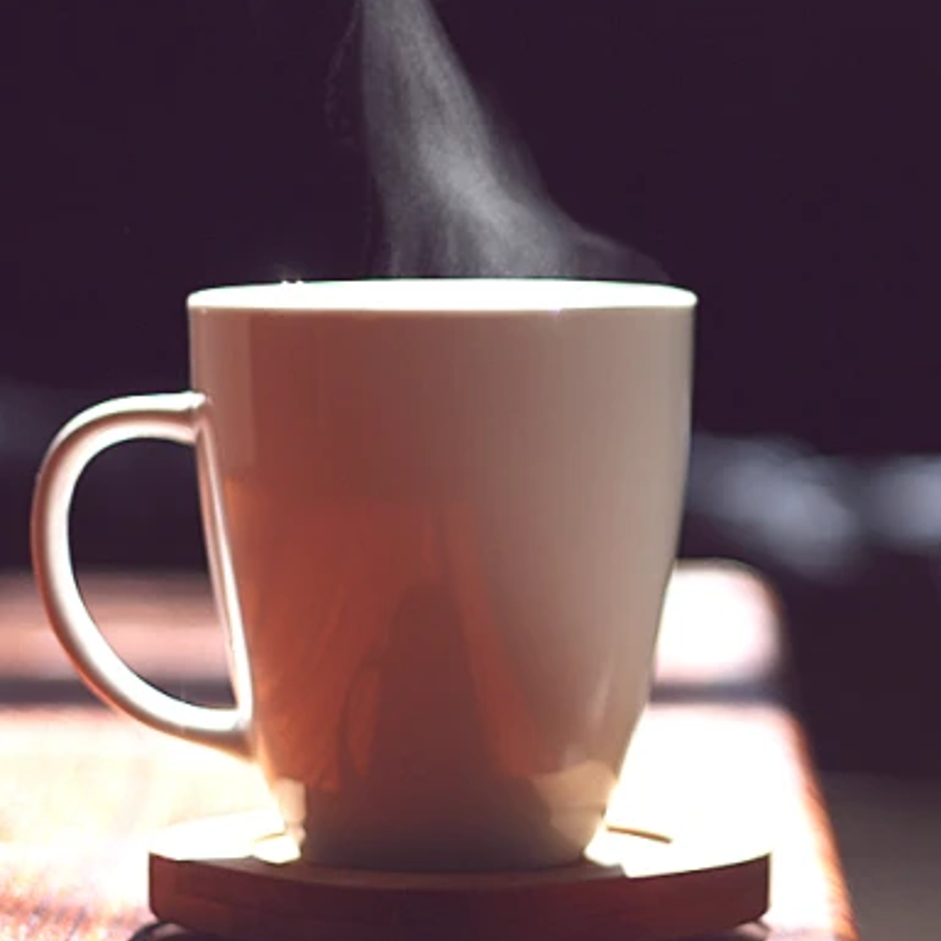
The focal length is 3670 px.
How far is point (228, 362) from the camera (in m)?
0.64
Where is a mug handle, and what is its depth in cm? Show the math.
Pixel: (64, 573)
Edge pixels: (94, 411), (172, 734)
Size in the image = sqrt((172 - 94)**2 + (734 - 411)**2) = 332 px
Real size ~ 6.0 cm
Depth = focal length * real size / size in the image = 3670 * 6.0 / 332 = 66.3 cm
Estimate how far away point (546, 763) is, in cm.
64.9
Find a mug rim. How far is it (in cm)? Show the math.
Pixel: (438, 296)
Edge pixels: (189, 296), (692, 296)
Size in the image = 692 - 189 = 503 px
Real size ~ 9.2 cm
Depth = focal length * real size / size in the image = 3670 * 9.2 / 503 = 67.1 cm
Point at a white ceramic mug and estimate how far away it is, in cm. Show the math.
Pixel: (419, 551)
Edge pixels: (380, 868), (448, 282)
Size in the image = sqrt((448 - 380)**2 + (868 - 282)**2) = 590 px
Real size ~ 10.3 cm
Depth = focal length * real size / size in the image = 3670 * 10.3 / 590 = 64.1 cm
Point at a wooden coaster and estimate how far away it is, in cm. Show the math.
Pixel: (453, 905)
Edge pixels: (150, 890), (766, 900)
Size in the image = sqrt((766 - 150)**2 + (900 - 890)**2) = 616 px
Real size ~ 10.7 cm
Depth = focal length * real size / size in the image = 3670 * 10.7 / 616 = 63.7 cm
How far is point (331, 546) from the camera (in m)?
0.63
